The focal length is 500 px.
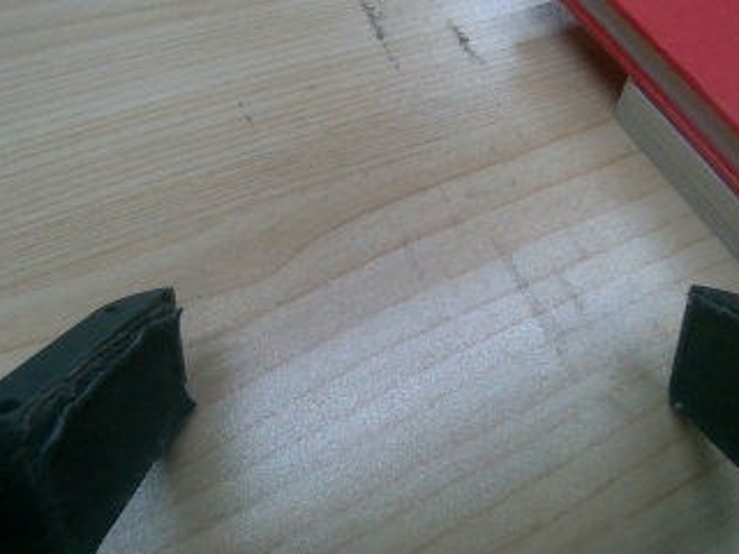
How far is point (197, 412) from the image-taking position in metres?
0.095

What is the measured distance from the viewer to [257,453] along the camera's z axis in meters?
0.092

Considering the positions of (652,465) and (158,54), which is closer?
(652,465)

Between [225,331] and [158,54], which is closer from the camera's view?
[225,331]

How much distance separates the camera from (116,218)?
11.5 centimetres

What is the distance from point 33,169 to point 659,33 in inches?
5.84

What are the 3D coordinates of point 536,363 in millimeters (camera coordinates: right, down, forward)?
(33, 17, 99)

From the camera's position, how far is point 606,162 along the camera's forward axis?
0.120 metres

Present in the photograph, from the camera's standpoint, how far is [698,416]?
79 mm

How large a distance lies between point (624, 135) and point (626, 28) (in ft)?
0.080

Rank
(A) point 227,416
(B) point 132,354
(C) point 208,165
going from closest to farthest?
(B) point 132,354
(A) point 227,416
(C) point 208,165

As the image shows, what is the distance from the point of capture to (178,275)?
108 millimetres

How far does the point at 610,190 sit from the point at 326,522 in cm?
9.5

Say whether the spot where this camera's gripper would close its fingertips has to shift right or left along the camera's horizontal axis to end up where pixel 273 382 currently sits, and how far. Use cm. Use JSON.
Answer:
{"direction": "left", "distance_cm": 3.0}

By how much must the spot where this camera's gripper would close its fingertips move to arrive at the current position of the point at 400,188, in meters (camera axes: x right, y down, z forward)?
(-0.004, -0.027, 0.005)

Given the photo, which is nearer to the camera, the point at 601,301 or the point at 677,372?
the point at 677,372

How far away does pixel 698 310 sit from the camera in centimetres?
7.4

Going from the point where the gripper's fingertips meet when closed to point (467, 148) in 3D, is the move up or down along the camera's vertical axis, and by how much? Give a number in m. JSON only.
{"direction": "up", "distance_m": 0.038}

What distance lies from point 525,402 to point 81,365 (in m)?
0.075

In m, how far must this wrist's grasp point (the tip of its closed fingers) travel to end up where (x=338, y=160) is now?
0.040

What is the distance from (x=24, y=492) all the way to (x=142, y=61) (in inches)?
4.70

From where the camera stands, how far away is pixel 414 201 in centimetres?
11.5

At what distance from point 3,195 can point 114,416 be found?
0.082 m

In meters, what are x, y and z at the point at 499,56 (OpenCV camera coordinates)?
(0.036, -0.060, 0.136)

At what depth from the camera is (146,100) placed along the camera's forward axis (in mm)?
131

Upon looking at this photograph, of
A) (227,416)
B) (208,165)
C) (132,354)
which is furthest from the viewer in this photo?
(208,165)

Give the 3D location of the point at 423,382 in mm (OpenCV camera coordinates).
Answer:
(11, 20, 97)
